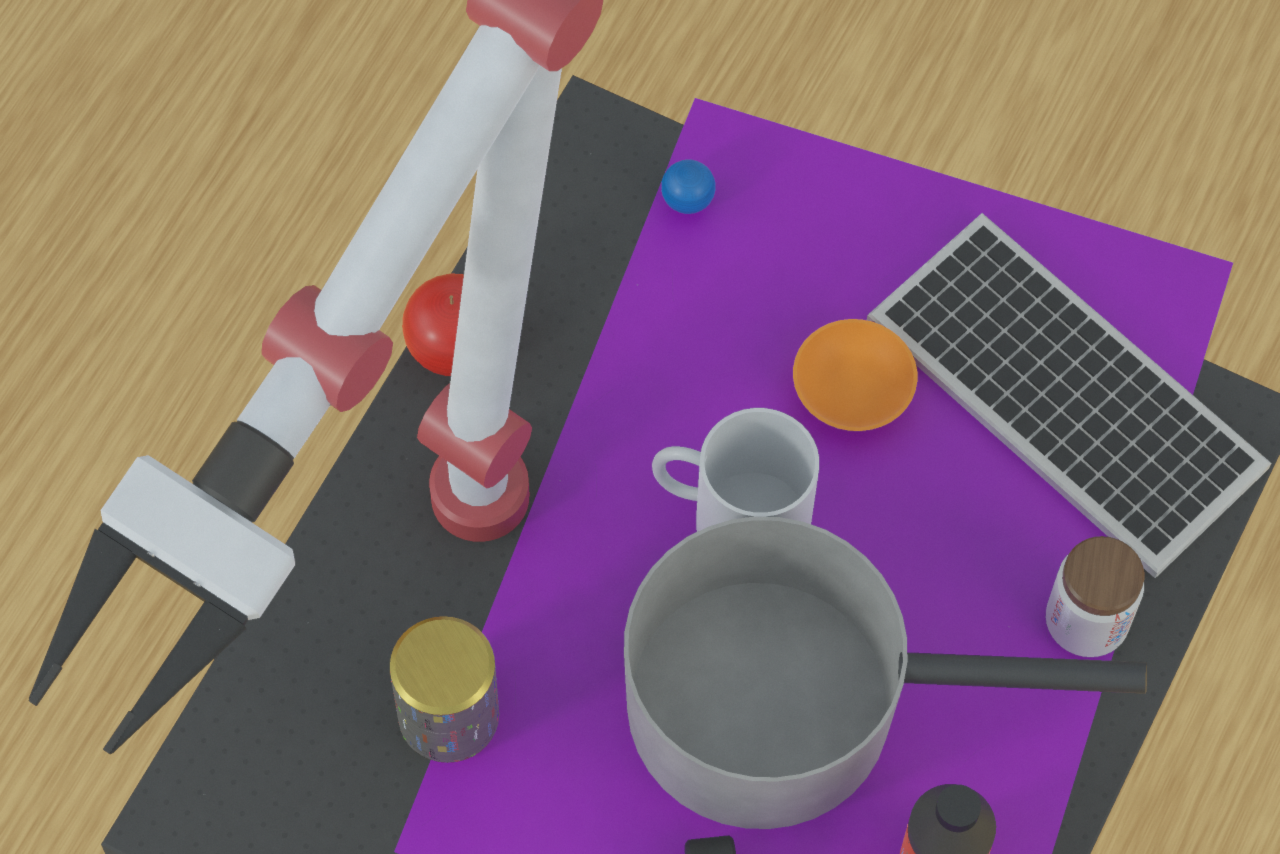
Please report the distance between the lens and the bottle at <950, 822>.
around 7.1 feet

In this picture, how far from the camera is the can at <445, 689>?
around 7.4 feet

Guess how far the ball at <688, 186> is from the lens.
around 8.2 feet

How far does the camera sit from the pot at <788, 671>?
around 7.8 feet

